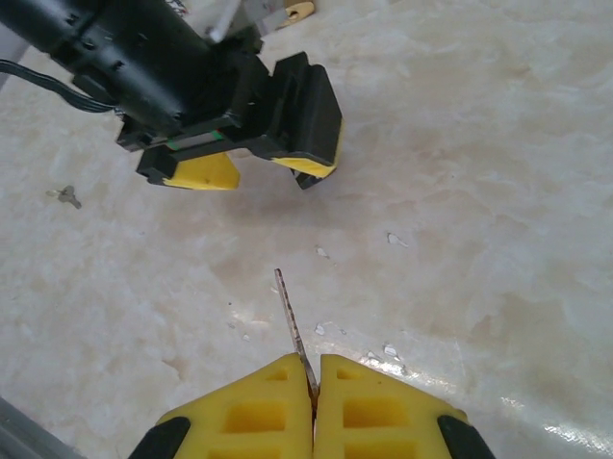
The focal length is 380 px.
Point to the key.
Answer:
(292, 320)

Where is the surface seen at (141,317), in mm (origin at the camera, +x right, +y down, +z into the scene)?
(-136, 72, 310)

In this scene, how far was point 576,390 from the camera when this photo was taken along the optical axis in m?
0.19

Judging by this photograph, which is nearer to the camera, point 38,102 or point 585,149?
point 585,149

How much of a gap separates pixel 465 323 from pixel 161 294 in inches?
9.12

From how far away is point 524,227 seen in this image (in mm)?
229

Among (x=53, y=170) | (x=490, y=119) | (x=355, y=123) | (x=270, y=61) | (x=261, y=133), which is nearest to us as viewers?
(x=261, y=133)

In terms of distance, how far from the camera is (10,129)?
525mm

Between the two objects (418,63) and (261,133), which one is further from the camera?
(418,63)

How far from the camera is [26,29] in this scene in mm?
148

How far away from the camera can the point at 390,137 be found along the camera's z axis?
0.952ft

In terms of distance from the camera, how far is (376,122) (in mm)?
300

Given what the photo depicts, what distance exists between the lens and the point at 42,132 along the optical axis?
0.49m

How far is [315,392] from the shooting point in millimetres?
73

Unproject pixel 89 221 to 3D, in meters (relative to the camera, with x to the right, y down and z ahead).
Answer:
(-0.220, -0.008, 0.382)

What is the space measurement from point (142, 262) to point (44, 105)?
0.34 metres

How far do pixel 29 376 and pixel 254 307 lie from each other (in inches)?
8.90

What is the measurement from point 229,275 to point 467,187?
184 mm
